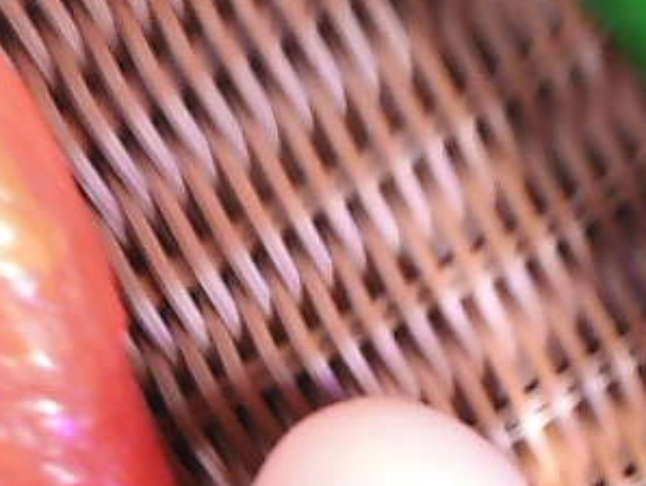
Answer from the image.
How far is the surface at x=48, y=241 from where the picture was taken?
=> 12.0 cm
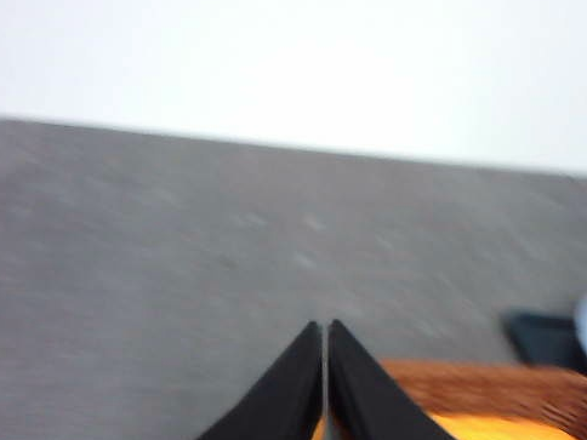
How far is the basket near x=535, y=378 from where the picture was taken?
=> 38.9 cm
